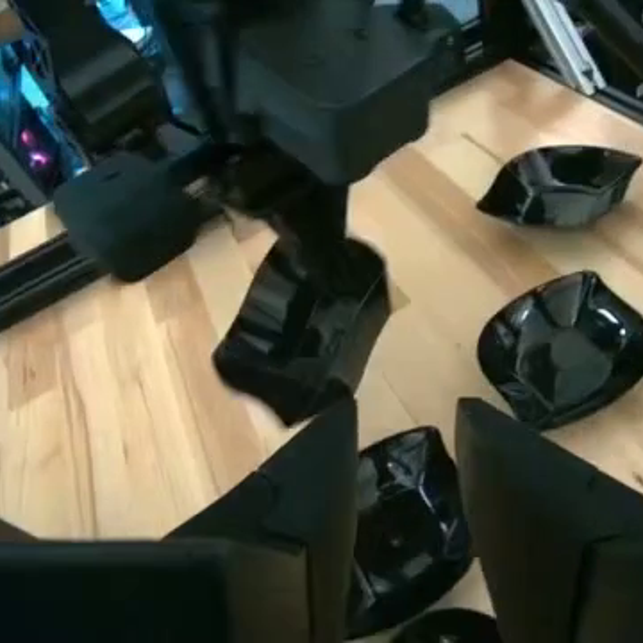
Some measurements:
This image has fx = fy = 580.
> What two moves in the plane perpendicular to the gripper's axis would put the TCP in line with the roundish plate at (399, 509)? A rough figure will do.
1 centimeter right / 12 centimeters down.
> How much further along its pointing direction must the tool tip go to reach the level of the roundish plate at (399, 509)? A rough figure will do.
14 centimeters.
